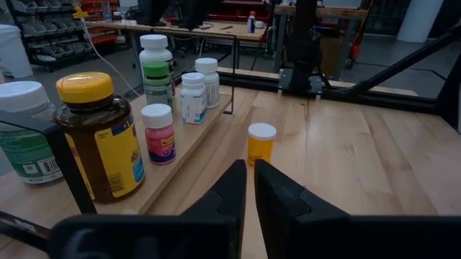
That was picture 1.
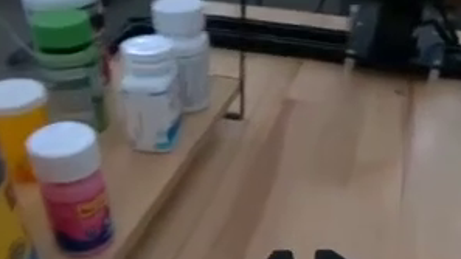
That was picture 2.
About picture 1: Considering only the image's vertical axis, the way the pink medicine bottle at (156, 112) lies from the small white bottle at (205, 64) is down.
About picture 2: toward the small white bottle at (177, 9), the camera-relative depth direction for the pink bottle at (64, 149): farther
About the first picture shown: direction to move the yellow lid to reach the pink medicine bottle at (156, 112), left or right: right
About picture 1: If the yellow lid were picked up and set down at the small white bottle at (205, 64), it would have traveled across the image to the right.
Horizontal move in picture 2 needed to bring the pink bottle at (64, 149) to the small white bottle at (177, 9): right.
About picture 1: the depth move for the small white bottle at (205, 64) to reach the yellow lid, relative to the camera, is closer
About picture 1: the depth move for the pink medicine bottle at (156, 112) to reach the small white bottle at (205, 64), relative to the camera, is farther
